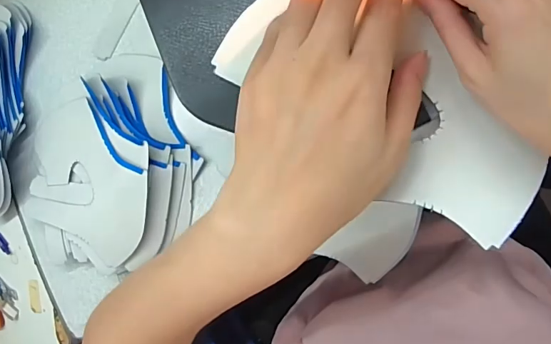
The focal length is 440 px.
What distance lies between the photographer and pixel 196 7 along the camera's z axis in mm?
247

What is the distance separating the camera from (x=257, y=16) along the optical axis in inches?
9.04

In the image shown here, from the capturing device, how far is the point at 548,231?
52.2cm

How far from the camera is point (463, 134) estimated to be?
0.708ft

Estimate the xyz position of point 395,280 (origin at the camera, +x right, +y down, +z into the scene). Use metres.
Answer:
(0.113, 0.105, 0.398)

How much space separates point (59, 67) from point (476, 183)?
0.474 m

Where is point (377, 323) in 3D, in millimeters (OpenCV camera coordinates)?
(81, 124, 336)

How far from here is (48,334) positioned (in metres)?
0.511

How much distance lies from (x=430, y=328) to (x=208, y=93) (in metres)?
0.230

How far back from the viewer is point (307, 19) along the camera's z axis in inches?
7.48

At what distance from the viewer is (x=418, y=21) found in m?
0.217

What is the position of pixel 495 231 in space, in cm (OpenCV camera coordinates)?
(11.7, 3.4, 21.3)

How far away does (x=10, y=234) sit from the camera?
0.517 metres

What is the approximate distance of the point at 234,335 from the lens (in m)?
0.819
